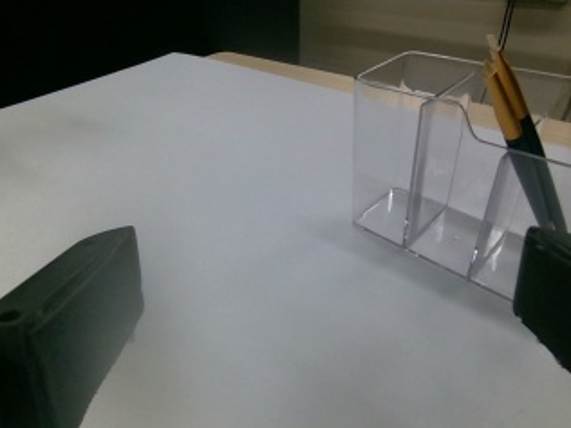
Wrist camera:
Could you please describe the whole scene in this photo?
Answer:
A clear, divided organizer stands on a white surface, with a few slim, dark sticks with golden-brown ends leaning in it. Two dark gripper fingers appear at the left and right edges. The background is dark on the left and beige on the right.
Range to point <152, 26> in meters? Round it. Use a full sentence.
Answer:
Seen from the camera, point <152, 26> lies at a depth of 1.13 m.
Which is closer to the camera if you compare point <510, 280> and point <530, 387>? Use a full sentence.
Answer:
Of point <510, 280> and point <530, 387>, the shallower in depth is point <530, 387>.
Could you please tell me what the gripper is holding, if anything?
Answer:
Nothing; it appears to be empty.
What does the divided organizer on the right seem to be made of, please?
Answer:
Clear plastic, perhaps acrylic.
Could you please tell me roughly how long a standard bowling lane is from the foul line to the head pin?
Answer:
A standard bowling lane is 60 feet, or about 18.3 metres, from the foul line to the head pin.
Would point <403, 320> be farther from the viewpoint than the pen holder at pixel <497, 170>? Answer yes or no.
Answer:
Yes.
